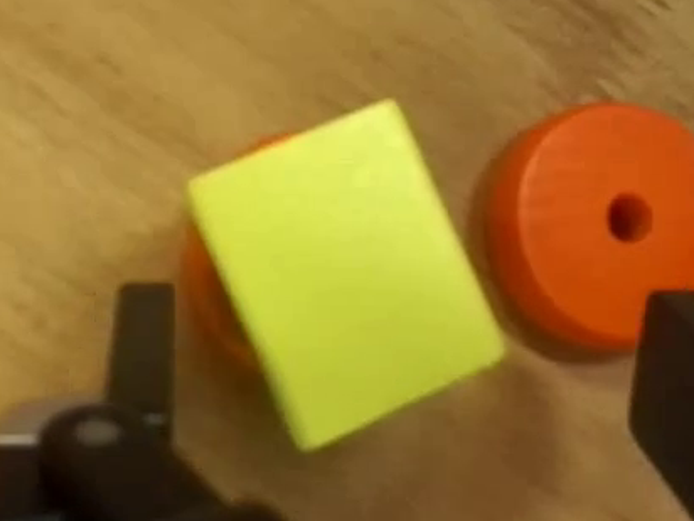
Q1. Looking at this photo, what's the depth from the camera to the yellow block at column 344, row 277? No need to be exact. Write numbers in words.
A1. six inches

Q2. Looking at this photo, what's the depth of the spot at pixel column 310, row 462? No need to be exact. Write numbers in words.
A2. seven inches

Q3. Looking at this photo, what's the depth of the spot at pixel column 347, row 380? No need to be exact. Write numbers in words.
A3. six inches

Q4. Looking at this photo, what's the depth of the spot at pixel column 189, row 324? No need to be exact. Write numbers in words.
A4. seven inches

